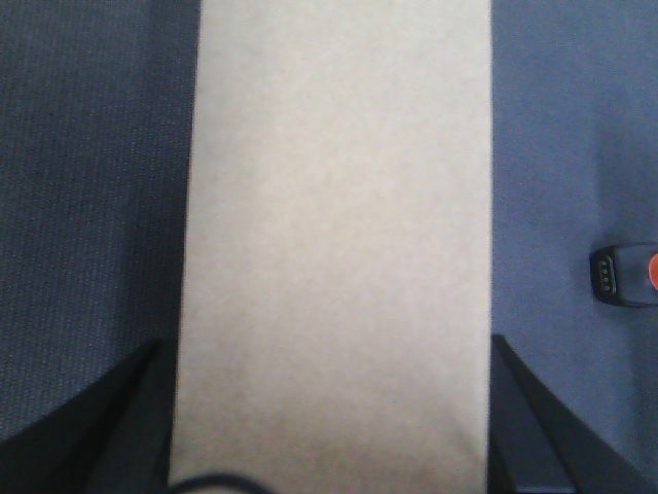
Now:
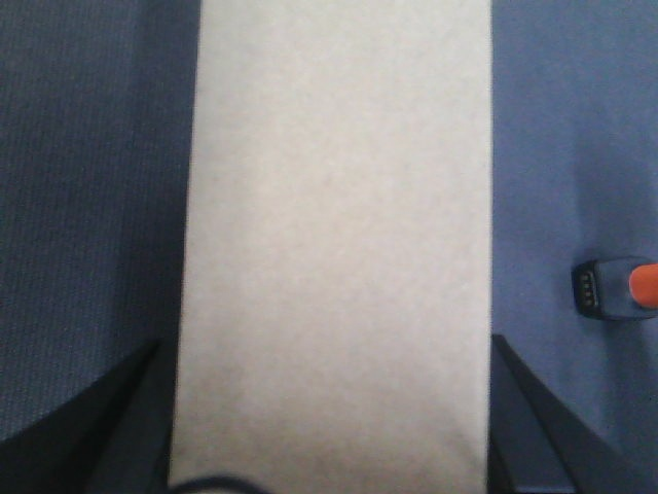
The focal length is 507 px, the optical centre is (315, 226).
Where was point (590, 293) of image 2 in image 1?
[608, 279]
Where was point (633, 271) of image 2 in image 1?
[653, 258]
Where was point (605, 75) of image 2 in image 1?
[627, 55]
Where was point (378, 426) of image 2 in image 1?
moved
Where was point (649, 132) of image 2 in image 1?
out of view
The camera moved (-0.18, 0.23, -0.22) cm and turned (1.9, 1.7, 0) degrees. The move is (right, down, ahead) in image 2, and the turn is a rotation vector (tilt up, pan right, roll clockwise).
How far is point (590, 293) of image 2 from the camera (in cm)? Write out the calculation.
In image 1: (608, 279)
Lens distortion: small
With the camera's turn undone = (608, 279) rotated by (-1.9, -1.7, 0) degrees = (589, 295)
Shift in y = 295 − 293 = 2 px, too small to triangulate
Depth by eye ≈ 38.7 cm
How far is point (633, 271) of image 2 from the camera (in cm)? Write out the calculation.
In image 1: (653, 258)
Lens distortion: small
With the camera's turn undone = (653, 258) rotated by (-1.9, -1.7, 0) degrees = (633, 274)
Shift in y = 274 − 271 = 3 px, too small to triangulate
Depth by eye ≈ 37.9 cm
